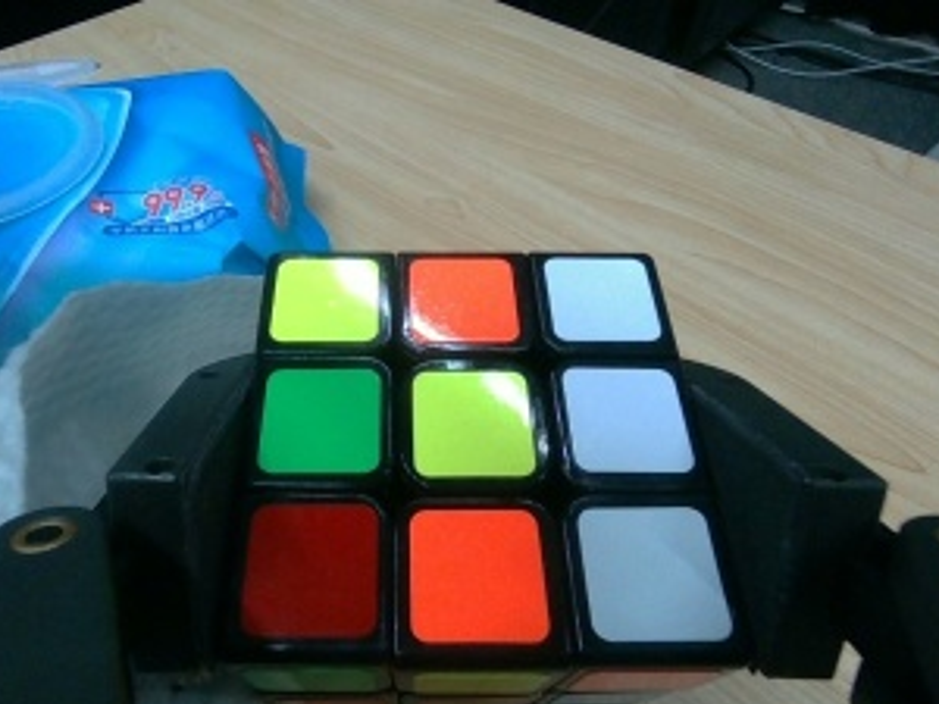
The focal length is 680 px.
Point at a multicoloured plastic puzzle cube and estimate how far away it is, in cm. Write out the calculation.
Position in the image: (464, 455)
Edge pixels: (245, 486), (708, 486)
Size in pixels = 708 - 245 = 463 px
Real size: about 5.0 cm
Depth = focal length * real size / size in pixels = 680 * 5.0 / 463 = 7.3 cm
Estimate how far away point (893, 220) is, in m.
0.297
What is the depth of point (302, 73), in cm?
39.4
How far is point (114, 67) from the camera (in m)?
0.403
